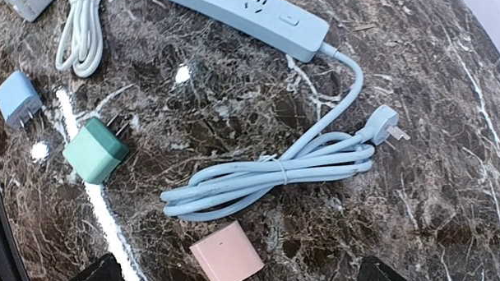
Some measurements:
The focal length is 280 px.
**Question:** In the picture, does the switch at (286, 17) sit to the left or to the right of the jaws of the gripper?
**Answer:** right

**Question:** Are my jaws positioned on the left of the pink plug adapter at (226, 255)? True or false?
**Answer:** False

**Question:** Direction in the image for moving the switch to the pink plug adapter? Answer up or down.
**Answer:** down

